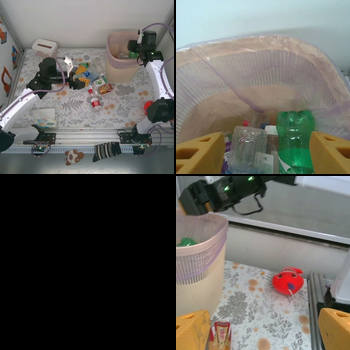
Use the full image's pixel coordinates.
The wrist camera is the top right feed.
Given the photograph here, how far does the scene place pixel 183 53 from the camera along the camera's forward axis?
20.5 centimetres

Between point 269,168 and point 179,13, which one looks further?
point 179,13

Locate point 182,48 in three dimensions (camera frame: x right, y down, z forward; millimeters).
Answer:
(-111, -53, 201)

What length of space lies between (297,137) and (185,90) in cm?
20.4

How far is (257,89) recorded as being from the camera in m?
0.305

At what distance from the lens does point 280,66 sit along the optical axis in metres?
0.238

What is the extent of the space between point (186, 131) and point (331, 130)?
0.250 meters

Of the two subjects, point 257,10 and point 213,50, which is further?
point 257,10

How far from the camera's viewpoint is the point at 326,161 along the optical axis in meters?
0.070

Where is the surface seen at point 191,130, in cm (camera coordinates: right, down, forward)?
(-14.1, 8.7, 28.7)

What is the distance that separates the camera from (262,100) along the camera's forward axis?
13.04 inches

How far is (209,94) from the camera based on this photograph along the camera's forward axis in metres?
0.286

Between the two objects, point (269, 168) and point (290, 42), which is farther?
point (269, 168)

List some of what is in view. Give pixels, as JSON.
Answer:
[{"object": "clear bottle", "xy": [247, 147]}]

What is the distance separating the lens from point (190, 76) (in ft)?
0.776

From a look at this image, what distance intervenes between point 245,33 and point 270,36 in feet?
0.725

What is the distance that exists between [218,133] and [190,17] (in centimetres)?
36.8

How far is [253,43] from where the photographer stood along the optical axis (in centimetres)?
21.5
